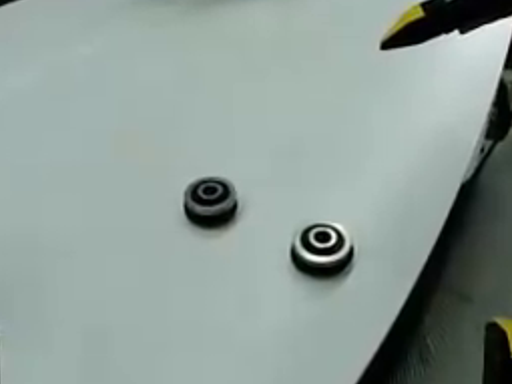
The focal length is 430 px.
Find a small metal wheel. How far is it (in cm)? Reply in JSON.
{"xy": [322, 252], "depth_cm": 28.2}
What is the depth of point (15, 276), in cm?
28.2
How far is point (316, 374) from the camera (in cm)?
22.2
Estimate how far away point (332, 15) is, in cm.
74.8
